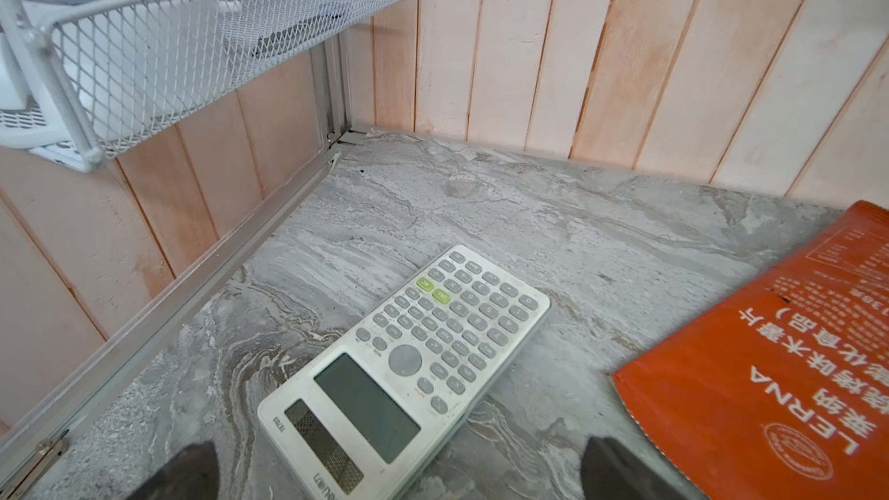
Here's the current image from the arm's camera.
Question: Work out how far the orange-red chip bag at [800, 397] is from the calculator at [365, 414].
Answer: 223 mm

Question: Is the calculator at [365, 414] small enough across to fit a 40 mm opening?
Answer: no

Question: Length of the calculator at [365, 414] (longest side)?
Answer: 160 mm

